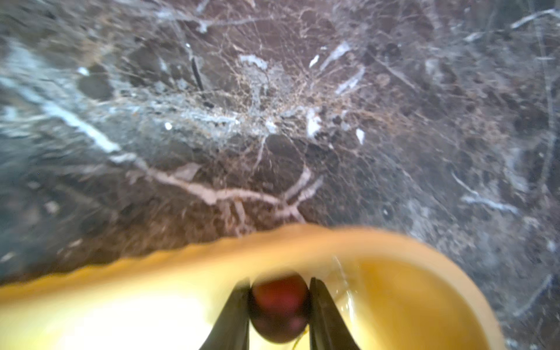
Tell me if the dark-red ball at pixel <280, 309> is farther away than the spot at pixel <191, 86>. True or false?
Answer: false
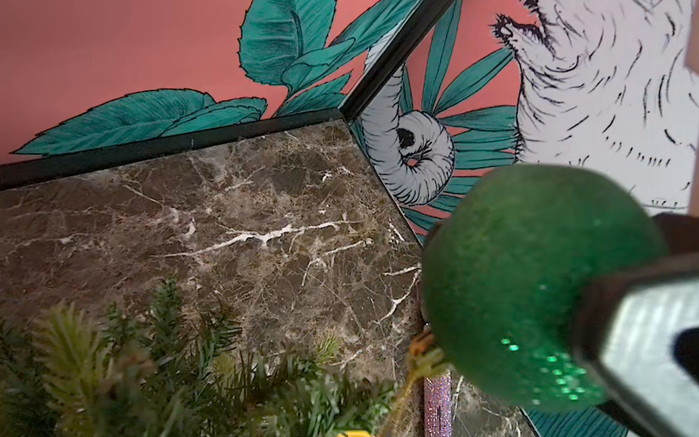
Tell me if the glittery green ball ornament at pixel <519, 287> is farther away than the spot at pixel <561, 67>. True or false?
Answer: false
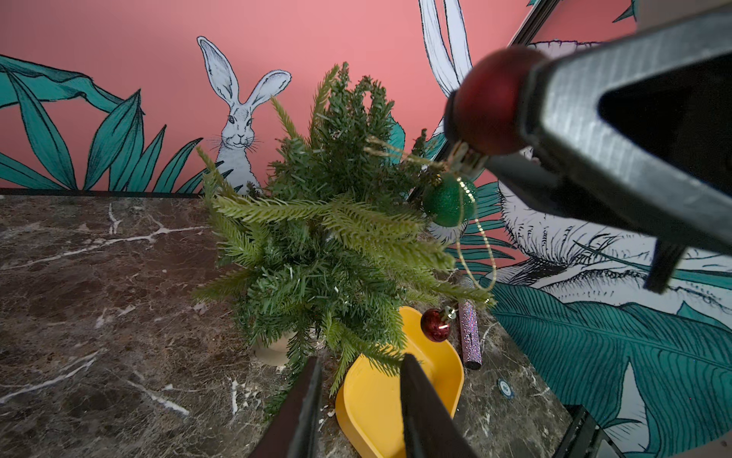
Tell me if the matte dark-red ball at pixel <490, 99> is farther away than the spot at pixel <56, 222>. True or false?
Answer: false
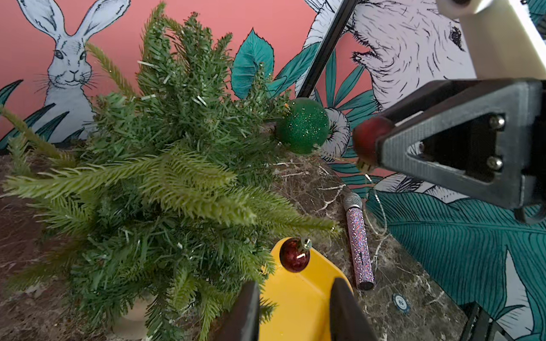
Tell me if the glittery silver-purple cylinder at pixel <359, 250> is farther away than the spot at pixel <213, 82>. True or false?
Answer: true
